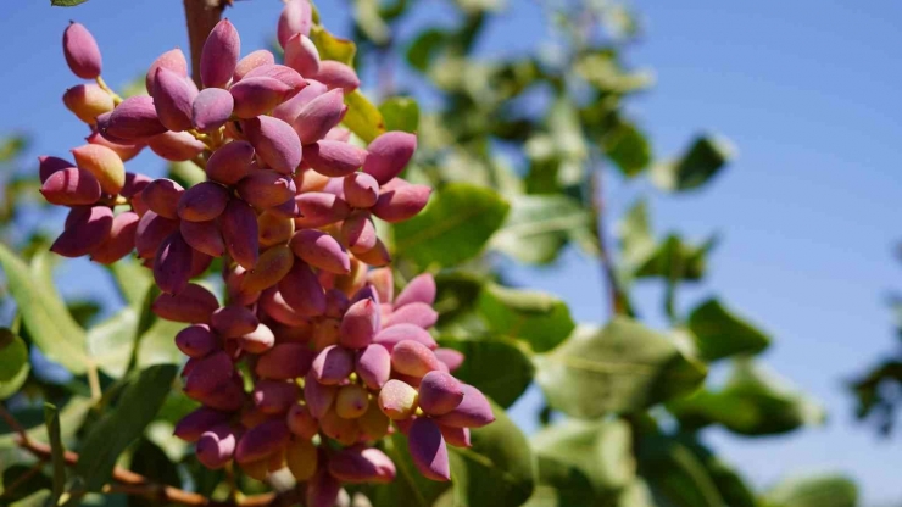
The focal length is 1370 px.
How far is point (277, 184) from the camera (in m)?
0.433
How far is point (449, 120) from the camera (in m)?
1.079
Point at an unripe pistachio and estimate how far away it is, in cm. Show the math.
Position in the image: (240, 233)
Opposite edges: (233, 199), (248, 268)
Apparent size = sqrt((248 - 233)^2 + (268 - 199)^2) = 71 px
Actual size: about 2.2 cm
Depth = focal length * actual size / apparent size = 1370 * 2.2 / 71 = 42.5 cm
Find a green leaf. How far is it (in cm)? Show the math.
Position in the image: (616, 371)
Opposite edges: (536, 375), (703, 365)
Apparent size = sqrt((703 - 536)^2 + (375 - 365)^2) = 167 px
Actual size: about 7.2 cm
Depth = focal length * actual size / apparent size = 1370 * 7.2 / 167 = 59.1 cm
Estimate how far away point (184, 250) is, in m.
0.437
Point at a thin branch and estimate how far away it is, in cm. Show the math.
Position in the image: (602, 246)
Opposite edges: (591, 170), (618, 315)
Apparent size = sqrt((618 - 591)^2 + (315 - 170)^2) = 147 px
Actual size: about 8.6 cm
Depth = focal length * actual size / apparent size = 1370 * 8.6 / 147 = 80.1 cm
